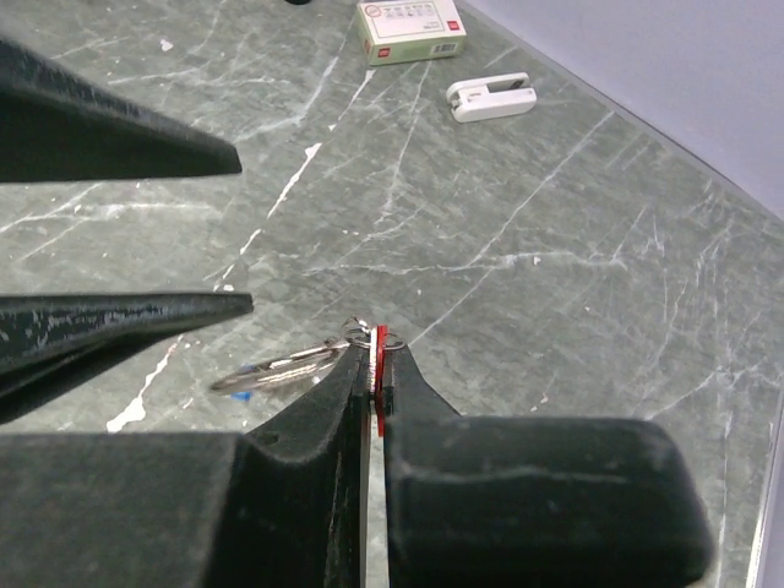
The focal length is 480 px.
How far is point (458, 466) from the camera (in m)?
0.03
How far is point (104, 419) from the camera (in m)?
0.37
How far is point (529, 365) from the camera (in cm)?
48.5
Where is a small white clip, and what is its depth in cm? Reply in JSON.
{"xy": [483, 98], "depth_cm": 52.6}
